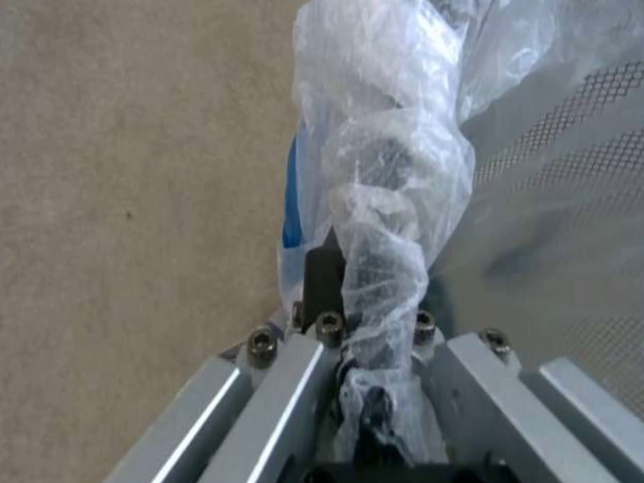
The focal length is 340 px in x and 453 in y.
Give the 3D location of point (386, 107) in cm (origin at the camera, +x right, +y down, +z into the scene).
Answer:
(2.1, -3.3, 11.3)

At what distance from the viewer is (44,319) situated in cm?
34.3

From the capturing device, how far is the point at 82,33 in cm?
40.3

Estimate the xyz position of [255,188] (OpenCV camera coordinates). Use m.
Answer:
(-0.088, -0.052, 0.445)

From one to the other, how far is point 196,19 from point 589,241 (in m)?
0.471

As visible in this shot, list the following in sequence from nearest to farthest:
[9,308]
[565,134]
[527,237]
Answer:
1. [565,134]
2. [527,237]
3. [9,308]

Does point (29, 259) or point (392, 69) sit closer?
point (392, 69)

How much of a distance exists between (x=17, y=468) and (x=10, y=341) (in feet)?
0.298

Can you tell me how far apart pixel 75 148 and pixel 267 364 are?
1.320ft

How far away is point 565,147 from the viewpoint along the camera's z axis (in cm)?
20.5

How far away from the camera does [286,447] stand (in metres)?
0.071

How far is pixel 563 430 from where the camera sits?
65 mm

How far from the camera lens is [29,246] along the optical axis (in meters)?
0.353

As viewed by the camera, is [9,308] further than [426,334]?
Yes

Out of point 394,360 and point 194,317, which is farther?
point 194,317

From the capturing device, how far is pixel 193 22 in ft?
1.475

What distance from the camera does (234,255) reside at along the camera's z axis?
421 mm

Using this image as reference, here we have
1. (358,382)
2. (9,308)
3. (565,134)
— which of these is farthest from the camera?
(9,308)

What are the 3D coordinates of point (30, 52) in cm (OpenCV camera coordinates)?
(-33.8, -16.4, 38.7)

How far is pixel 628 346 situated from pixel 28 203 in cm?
52.8

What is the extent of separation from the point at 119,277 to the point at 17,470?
15.6cm

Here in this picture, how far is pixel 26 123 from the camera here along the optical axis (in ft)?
1.220

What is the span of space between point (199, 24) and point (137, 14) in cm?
7.5
